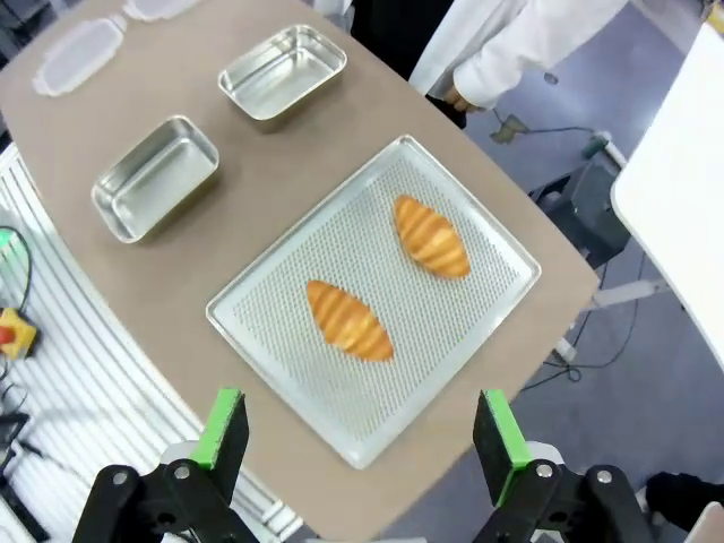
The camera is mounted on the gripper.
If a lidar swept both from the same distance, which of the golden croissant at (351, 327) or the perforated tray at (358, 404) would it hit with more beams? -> the perforated tray
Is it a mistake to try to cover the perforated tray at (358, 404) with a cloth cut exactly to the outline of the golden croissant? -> yes
